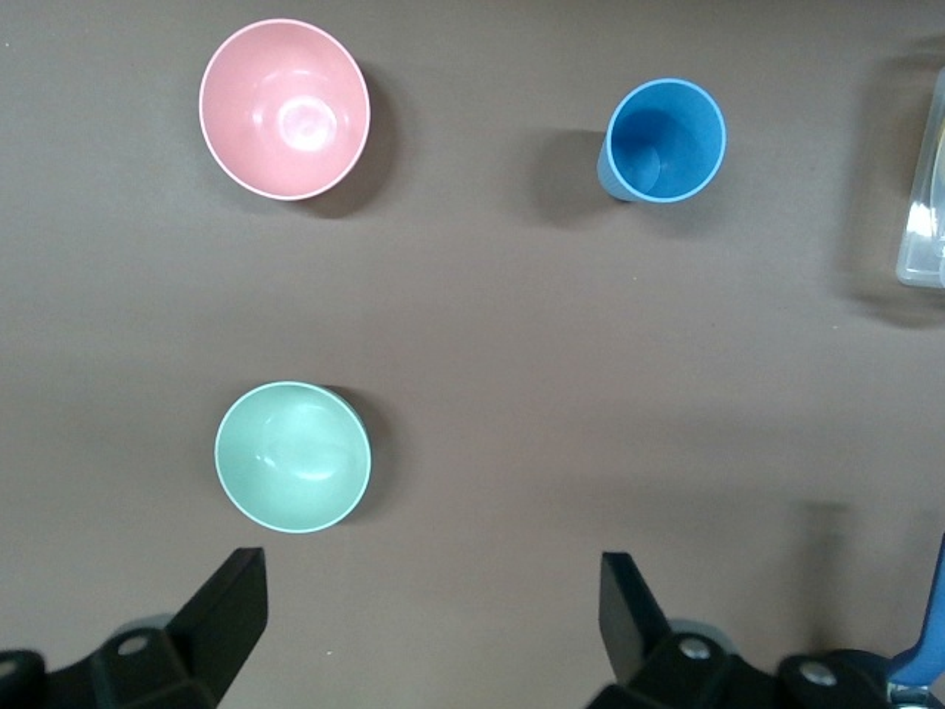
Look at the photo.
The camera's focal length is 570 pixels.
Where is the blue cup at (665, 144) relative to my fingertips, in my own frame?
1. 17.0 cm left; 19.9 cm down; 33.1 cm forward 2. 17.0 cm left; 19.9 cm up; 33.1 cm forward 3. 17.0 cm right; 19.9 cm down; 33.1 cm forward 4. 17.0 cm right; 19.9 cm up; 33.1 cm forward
4
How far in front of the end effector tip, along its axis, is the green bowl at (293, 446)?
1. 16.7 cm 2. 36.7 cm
2
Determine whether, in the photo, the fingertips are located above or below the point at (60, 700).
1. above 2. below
1
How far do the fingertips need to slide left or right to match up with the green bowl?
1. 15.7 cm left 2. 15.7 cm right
1
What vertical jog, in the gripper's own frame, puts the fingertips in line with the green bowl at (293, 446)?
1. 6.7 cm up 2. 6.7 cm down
2
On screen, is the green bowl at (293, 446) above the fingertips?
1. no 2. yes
2
